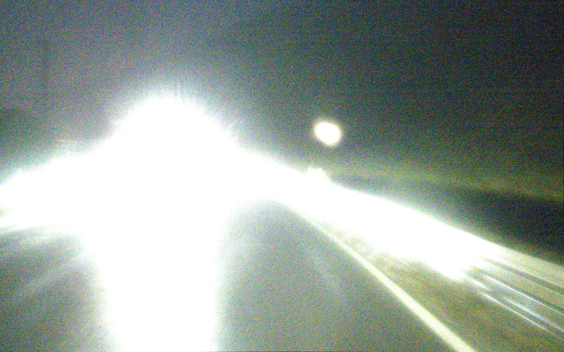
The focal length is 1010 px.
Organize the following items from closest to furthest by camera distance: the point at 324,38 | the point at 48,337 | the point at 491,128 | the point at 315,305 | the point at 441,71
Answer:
the point at 48,337 → the point at 315,305 → the point at 491,128 → the point at 324,38 → the point at 441,71

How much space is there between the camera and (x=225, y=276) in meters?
13.2

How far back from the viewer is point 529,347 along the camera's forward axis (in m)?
7.88

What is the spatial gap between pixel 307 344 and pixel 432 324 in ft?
5.10

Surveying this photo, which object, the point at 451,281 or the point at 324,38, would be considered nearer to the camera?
the point at 451,281

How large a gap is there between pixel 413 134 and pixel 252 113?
30.0ft

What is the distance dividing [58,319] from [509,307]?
14.0 feet

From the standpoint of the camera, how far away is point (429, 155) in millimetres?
36296

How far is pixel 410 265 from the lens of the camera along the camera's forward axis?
1349 centimetres

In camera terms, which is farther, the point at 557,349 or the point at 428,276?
the point at 428,276

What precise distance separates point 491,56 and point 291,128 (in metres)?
24.8

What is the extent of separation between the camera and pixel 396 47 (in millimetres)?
39486

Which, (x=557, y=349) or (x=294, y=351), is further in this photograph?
(x=294, y=351)

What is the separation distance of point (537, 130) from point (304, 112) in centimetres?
1480

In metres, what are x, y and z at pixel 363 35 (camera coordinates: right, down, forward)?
(3.28, -5.37, 39.52)

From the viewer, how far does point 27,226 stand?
75.7 ft

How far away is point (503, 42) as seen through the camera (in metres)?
57.4

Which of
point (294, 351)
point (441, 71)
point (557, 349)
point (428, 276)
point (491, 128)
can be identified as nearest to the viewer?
point (557, 349)

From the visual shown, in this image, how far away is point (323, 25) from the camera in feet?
130

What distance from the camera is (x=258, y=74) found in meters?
39.9

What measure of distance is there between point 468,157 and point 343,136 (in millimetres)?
10324

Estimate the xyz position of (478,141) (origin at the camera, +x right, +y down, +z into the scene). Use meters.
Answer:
(6.28, -0.96, 31.86)

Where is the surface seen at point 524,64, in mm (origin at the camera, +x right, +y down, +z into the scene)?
(13104, -5732, 53962)
